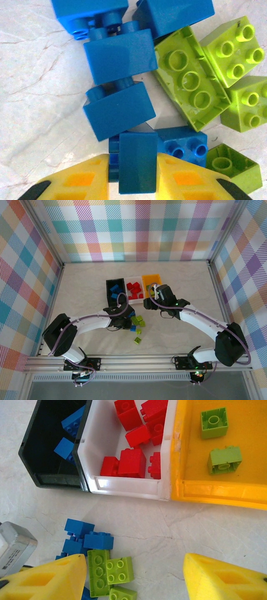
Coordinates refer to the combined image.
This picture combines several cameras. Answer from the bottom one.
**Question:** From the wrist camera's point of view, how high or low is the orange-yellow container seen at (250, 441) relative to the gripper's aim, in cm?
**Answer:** 4.7 cm up

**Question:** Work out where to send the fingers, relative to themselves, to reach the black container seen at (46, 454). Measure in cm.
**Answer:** 15.7 cm left; 1.7 cm up; 23.4 cm forward

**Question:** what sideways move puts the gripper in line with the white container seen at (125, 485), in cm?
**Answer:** 1.0 cm left

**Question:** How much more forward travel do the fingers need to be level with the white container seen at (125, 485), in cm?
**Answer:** Roughly 13.9 cm

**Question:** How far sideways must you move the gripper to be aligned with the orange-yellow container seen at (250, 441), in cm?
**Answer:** 15.5 cm right

